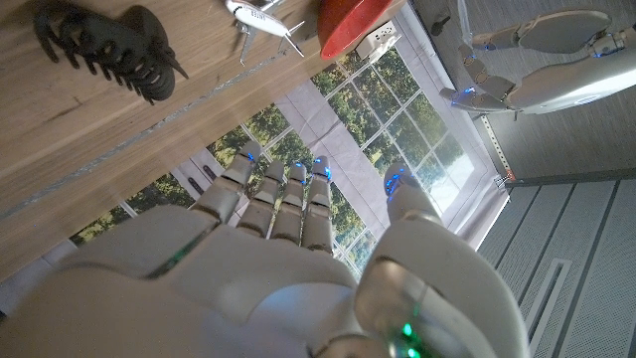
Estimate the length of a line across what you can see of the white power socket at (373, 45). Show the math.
Real size ≈ 15.0 cm
Opposite edges: (361, 58), (394, 27)
Size in the image = √((394 − 361)² + (58 − 27)²) = 45 px
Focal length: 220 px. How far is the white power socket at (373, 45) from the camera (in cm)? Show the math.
Depth = focal length × real size / size in the image = 220 × 15.0 / 45 = 73.3 cm
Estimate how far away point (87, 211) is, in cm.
42.2
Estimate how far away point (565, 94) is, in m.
0.242
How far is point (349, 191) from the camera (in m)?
0.736
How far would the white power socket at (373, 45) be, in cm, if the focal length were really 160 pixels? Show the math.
Depth = focal length × real size / size in the image = 160 × 15.0 / 45 = 53.3 cm
